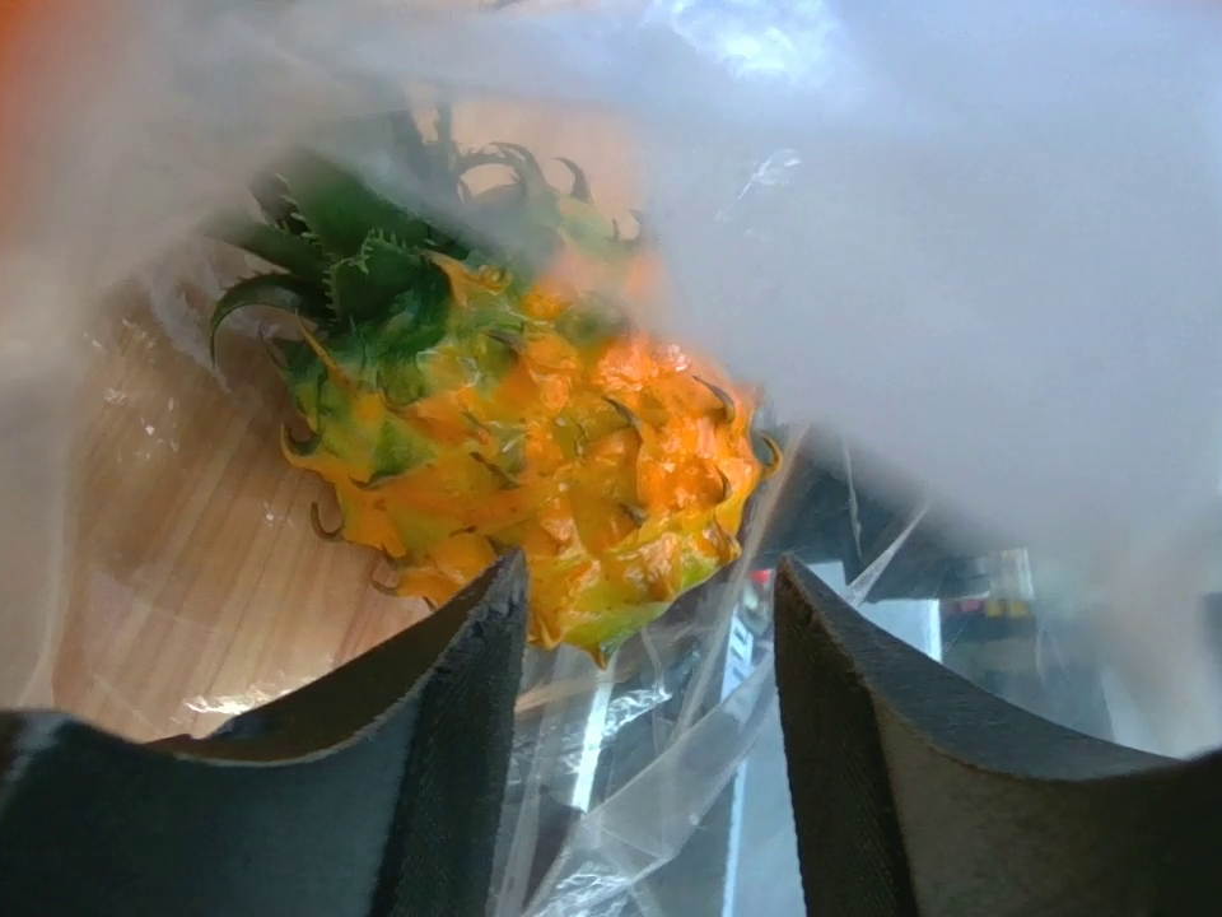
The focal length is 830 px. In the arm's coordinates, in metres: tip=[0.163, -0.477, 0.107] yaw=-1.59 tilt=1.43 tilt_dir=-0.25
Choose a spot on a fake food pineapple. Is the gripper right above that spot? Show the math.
Fake food pineapple: pixel (519, 428)
Spot straight below the gripper: (299, 630)
Offset right in the image ≈ -0.003 m
Offset up in the image ≈ 0.036 m
Image right, in the arm's axes = (cos(yaw), sin(yaw)) = (cos(-1.59), sin(-1.59)) = (-0.019, -1.000)
Image up, in the arm's axes = (-sin(yaw), cos(yaw)) = (1.000, -0.019)
Move = offset right × image right + offset up × image up = -0.003 × (-0.019, -1.000) + 0.036 × (1.000, -0.019) = (0.036, 0.002) m
Goal = tip + move = (0.163, -0.477) + (0.036, 0.002) = (0.199, -0.475) m
Length of the move = √(0.036² + 0.002²) = 0.036 m
Lined up (within 0.02 m)? 0.036 ≥ 0.02, so no
